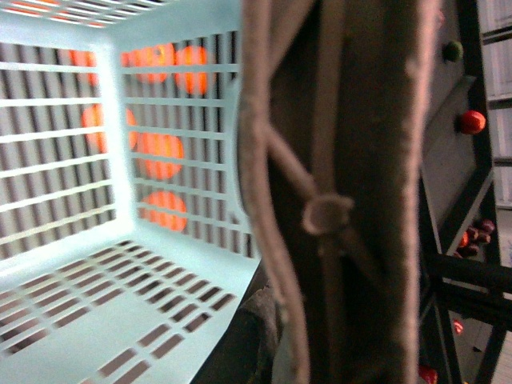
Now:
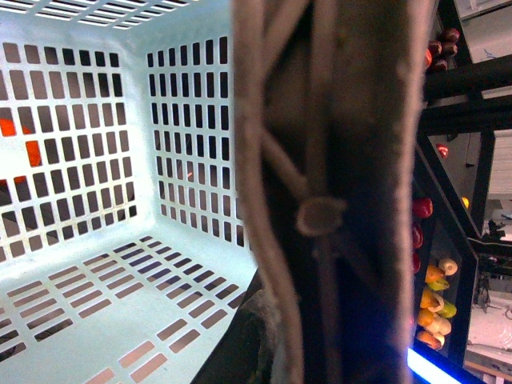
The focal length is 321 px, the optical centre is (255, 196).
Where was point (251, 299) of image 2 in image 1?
on the gripper
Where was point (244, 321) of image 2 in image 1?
on the gripper
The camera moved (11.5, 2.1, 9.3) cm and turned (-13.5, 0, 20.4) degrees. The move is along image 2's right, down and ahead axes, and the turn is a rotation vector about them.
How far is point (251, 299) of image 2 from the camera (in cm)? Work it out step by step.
Same point in image 1: it moves with the camera, so can't triangulate
Depth ≈ 8.6 cm
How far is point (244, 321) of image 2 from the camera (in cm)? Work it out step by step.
Same point in image 1: it moves with the camera, so can't triangulate
Depth ≈ 8.2 cm
